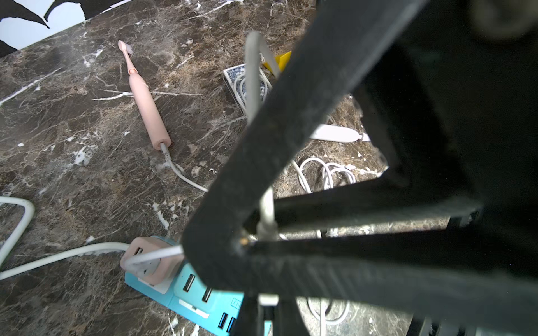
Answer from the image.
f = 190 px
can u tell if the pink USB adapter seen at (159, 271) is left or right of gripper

left

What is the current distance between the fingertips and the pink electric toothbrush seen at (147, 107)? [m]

0.289

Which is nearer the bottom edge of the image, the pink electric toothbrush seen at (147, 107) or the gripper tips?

the gripper tips

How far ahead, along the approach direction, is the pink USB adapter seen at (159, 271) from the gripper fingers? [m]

0.043

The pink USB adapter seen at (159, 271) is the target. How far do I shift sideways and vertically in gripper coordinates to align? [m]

left: 0.090 / down: 0.063

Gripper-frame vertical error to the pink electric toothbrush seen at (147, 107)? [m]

up: 0.029

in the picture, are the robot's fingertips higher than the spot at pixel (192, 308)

yes

